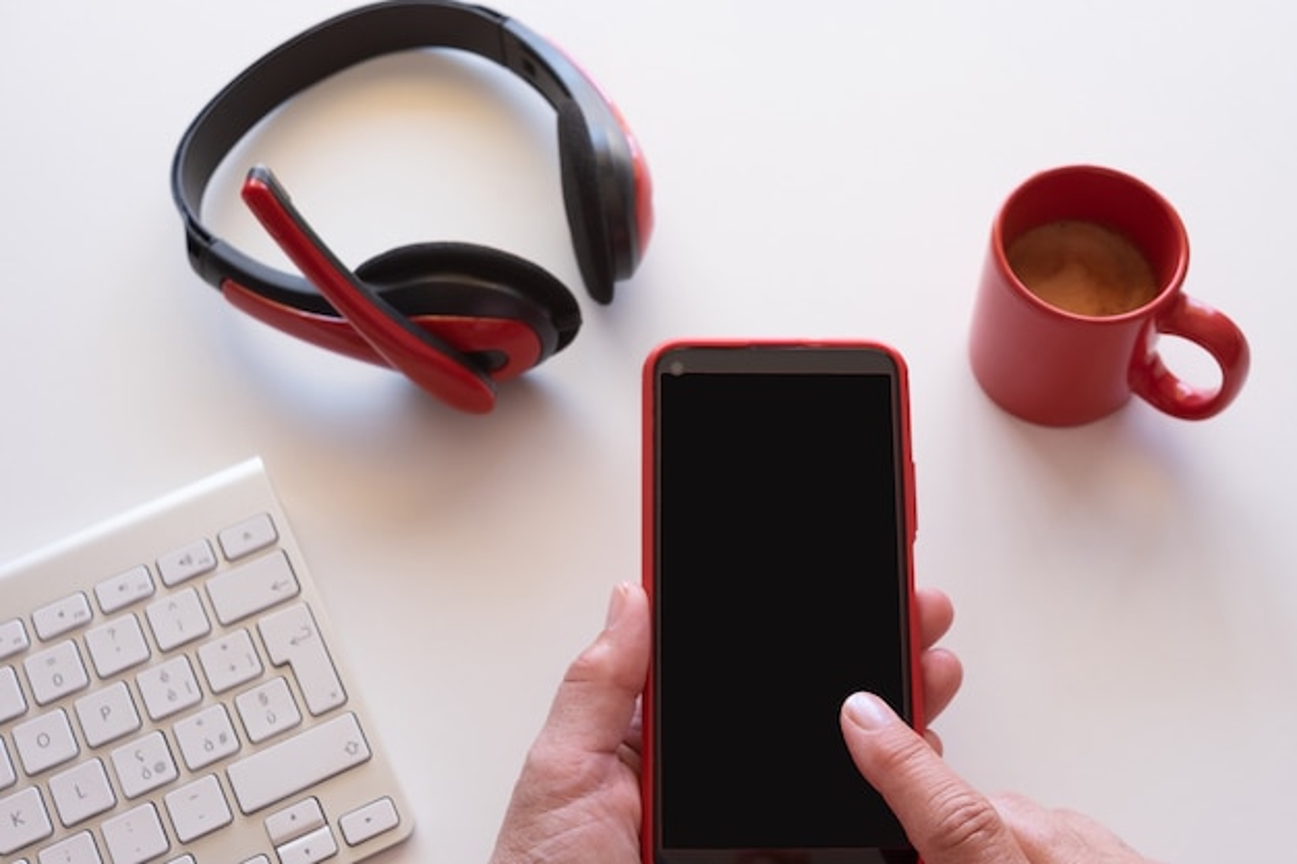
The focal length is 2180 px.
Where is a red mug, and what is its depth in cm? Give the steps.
Location: (1092, 303)
Endpoints: (1007, 199), (1190, 419)
Apparent size = sqrt((1190 - 1007)^2 + (419 - 199)^2) = 286 px
Physical size: about 9.7 cm
Depth = focal length * physical size / apparent size = 2180 * 9.7 / 286 = 73.9 cm
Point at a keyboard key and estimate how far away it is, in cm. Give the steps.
Location: (299, 763)
Endpoints: (235, 792), (361, 734)
Apparent size = sqrt((361 - 235)^2 + (792 - 734)^2) = 139 px
Physical size: about 4.6 cm
Depth = focal length * physical size / apparent size = 2180 * 4.6 / 139 = 72.1 cm
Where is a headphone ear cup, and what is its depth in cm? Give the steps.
Location: (477, 301)
Endpoints: (365, 262), (574, 336)
Apparent size = sqrt((574 - 365)^2 + (336 - 262)^2) = 222 px
Physical size: about 7.5 cm
Depth = focal length * physical size / apparent size = 2180 * 7.5 / 222 = 73.6 cm
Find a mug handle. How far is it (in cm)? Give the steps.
Location: (1204, 338)
Endpoints: (1165, 411), (1219, 311)
Apparent size = sqrt((1219 - 1165)^2 + (411 - 311)^2) = 114 px
Physical size: about 3.7 cm
Depth = focal length * physical size / apparent size = 2180 * 3.7 / 114 = 70.8 cm
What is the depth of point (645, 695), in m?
0.694
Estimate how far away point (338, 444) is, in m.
0.779
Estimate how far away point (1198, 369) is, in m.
0.772
